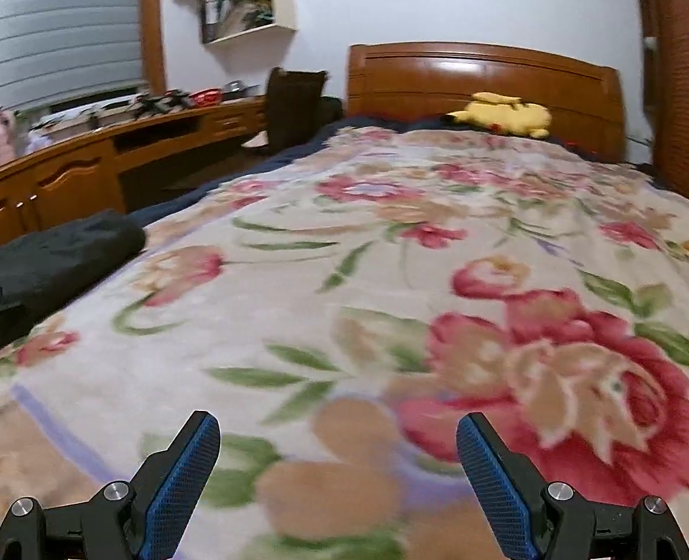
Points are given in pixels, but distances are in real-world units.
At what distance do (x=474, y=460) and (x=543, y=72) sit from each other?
5.737 ft

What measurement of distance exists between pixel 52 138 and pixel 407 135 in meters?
1.382

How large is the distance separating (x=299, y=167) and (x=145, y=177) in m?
0.766

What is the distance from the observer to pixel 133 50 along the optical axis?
138.0 cm

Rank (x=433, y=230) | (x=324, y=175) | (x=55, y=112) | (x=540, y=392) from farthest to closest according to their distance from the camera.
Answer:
(x=55, y=112), (x=324, y=175), (x=433, y=230), (x=540, y=392)

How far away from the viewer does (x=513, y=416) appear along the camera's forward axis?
7.24 inches

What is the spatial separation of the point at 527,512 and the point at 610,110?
1.778 m

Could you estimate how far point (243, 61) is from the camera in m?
1.896

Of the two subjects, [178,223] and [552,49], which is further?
[552,49]

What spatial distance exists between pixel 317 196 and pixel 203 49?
177.5 cm

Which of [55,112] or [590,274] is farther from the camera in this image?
[55,112]

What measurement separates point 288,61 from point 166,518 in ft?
7.126

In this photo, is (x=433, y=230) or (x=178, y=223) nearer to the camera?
(x=433, y=230)

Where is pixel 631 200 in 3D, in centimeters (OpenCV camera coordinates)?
(59.5, -18.8, 60.7)

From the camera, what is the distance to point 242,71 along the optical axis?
193.1 cm

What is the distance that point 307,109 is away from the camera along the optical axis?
1432 mm

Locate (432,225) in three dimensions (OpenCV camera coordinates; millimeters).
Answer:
(109, -69, 462)

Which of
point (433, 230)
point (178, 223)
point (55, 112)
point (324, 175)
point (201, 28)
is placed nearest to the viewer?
point (433, 230)

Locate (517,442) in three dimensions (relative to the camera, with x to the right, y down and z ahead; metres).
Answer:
(0.090, 0.081, 0.166)

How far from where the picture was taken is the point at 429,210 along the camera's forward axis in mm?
520

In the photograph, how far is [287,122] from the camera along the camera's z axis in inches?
52.23

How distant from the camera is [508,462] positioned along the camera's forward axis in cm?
8.0

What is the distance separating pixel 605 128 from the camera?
1.230 m
